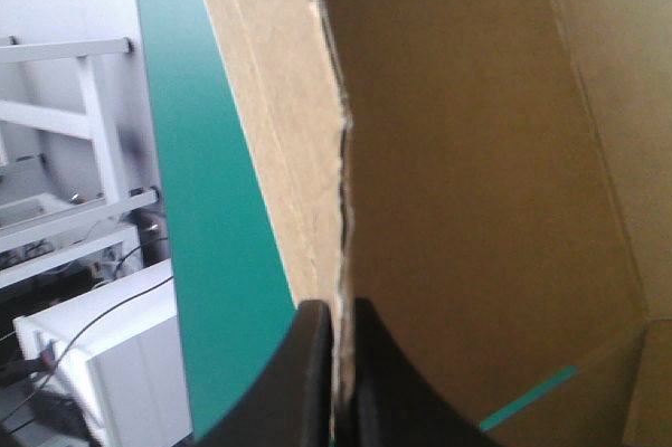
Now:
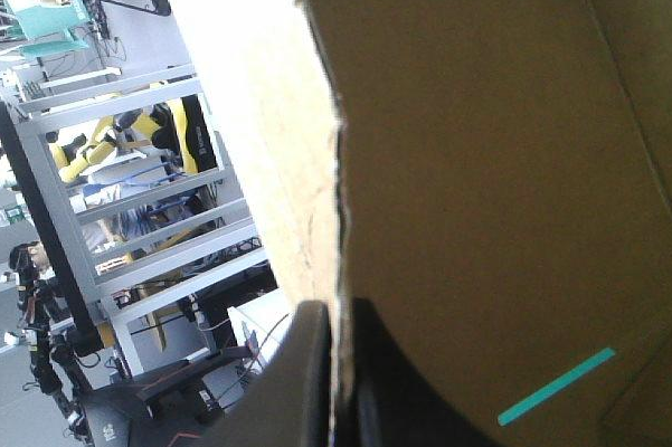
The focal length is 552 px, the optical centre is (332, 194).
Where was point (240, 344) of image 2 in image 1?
[32, 358]
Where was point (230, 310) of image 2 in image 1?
[19, 320]
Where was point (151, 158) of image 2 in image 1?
out of view
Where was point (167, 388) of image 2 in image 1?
out of view
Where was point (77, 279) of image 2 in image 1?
out of view
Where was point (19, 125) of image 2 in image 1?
out of view
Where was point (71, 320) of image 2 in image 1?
out of view
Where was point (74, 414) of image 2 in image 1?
out of view
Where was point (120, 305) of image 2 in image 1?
out of view
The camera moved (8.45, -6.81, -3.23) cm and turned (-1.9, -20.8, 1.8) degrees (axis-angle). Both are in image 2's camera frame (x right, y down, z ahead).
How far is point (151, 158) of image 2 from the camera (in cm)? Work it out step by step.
Same point in image 1: out of view, so can't triangulate
Estimated depth ≈ 361.5 cm
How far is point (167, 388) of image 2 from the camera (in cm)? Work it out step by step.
Same point in image 1: out of view, so can't triangulate
Estimated depth ≈ 166.5 cm
